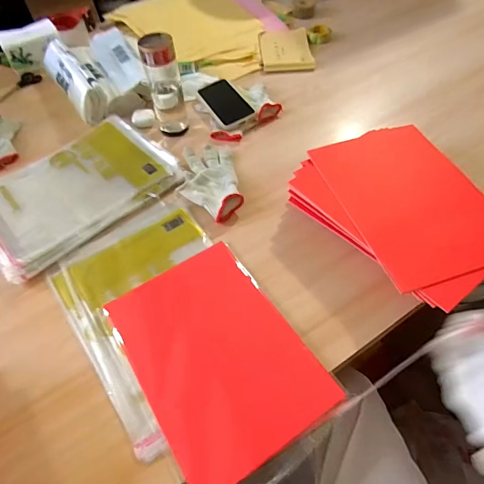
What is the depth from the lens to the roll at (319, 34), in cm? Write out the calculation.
Edges: (306, 34), (331, 34)
Actual size across the view ≈ 7.0 cm
Apparent size = 331 - 306 = 25 px
Focal length ≈ 360 px
Distance = focal length · actual size / apparent size = 360 · 7.0 / 25 = 100.8 cm
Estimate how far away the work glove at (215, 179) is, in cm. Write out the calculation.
Edges: (217, 145), (217, 223)
Actual size across the view ≈ 14.3 cm
Apparent size = 223 - 145 = 78 px
Distance = focal length · actual size / apparent size = 360 · 14.3 / 78 = 66.0 cm
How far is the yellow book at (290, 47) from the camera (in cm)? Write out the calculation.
Edges: (259, 51), (311, 51)
Actual size across the view ≈ 13.8 cm
Apparent size = 311 - 259 = 52 px
Distance = focal length · actual size / apparent size = 360 · 13.8 / 52 = 95.5 cm
